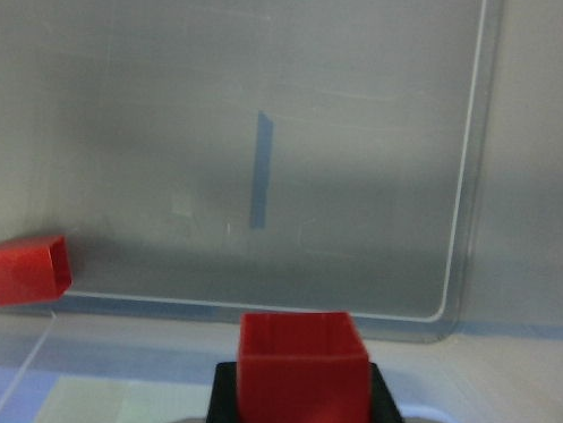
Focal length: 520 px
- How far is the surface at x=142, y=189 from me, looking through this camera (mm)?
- 320 mm.
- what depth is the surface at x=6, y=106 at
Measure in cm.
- 30 cm.
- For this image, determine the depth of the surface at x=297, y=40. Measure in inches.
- 13 in.
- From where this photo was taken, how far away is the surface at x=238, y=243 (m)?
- 0.33 m.
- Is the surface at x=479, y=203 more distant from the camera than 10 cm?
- Yes.
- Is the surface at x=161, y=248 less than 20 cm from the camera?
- No.
